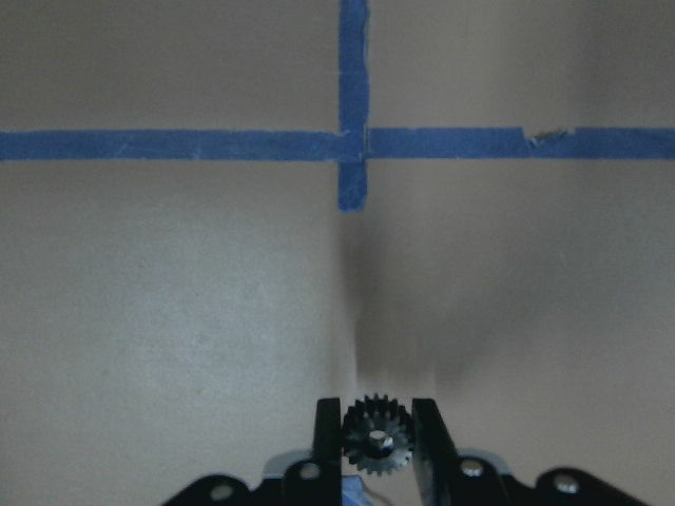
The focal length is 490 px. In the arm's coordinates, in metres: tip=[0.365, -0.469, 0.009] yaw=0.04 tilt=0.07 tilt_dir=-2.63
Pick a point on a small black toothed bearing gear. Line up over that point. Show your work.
Small black toothed bearing gear: at (374, 438)
Spot straight below the gripper: (375, 429)
Offset right in the picture ≈ 0.000 m
Offset up in the picture ≈ 0.004 m
Picture right, in the arm's axes = (cos(yaw), sin(yaw)) = (cos(0.04), sin(0.04)) = (0.999, 0.040)
Picture up, in the arm's axes = (-sin(yaw), cos(yaw)) = (-0.040, 0.999)
Move = offset right * picture right + offset up * picture up = 0.000 * (0.999, 0.040) + 0.004 * (-0.040, 0.999) = (0.000, 0.004) m
Goal = tip + move = (0.365, -0.469) + (0.000, 0.004) = (0.365, -0.465) m
Distance to move = sqrt(0.000^2 + 0.004^2) = 0.004 m
Lined up before the move (within 0.02 m)? 0.004 < 0.02, so yes
